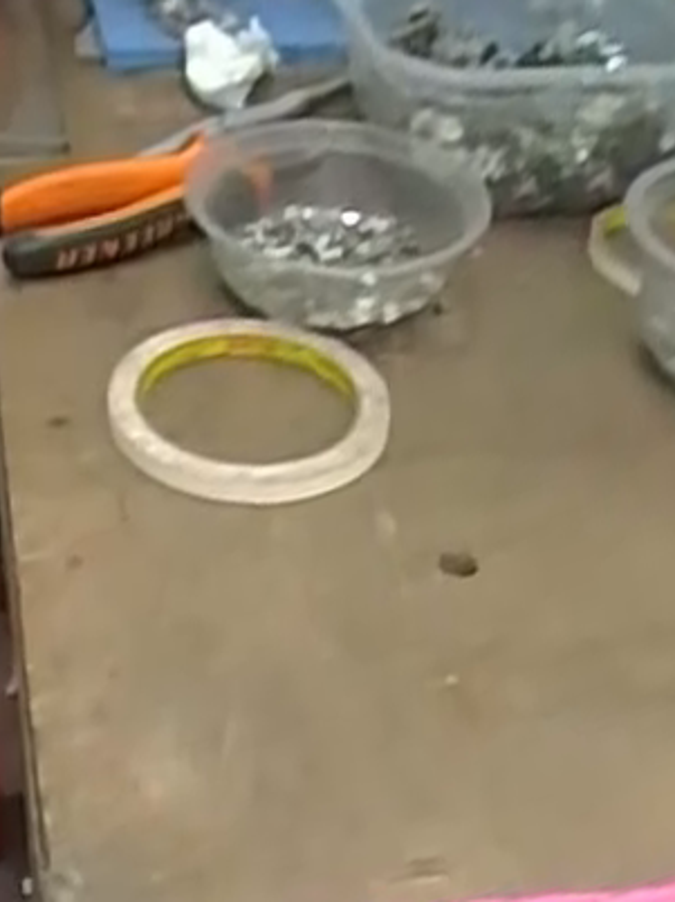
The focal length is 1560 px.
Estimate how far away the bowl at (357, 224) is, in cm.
63.2
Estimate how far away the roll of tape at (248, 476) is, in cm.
55.9
